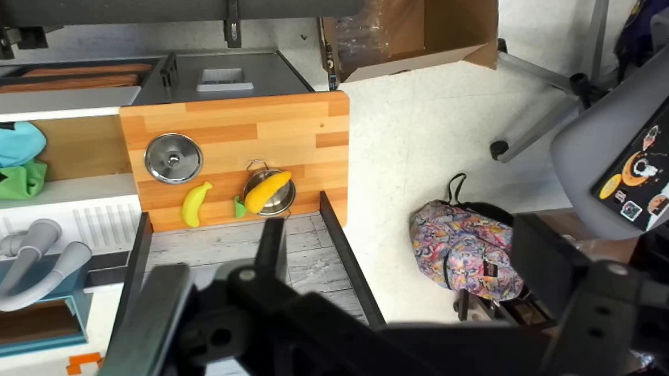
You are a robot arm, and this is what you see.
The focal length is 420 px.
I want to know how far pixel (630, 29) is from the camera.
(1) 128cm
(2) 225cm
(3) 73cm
1
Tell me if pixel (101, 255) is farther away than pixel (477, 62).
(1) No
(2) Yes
1
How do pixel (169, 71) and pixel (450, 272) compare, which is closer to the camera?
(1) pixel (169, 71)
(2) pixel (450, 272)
1
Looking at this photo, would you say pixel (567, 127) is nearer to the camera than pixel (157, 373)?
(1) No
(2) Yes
1
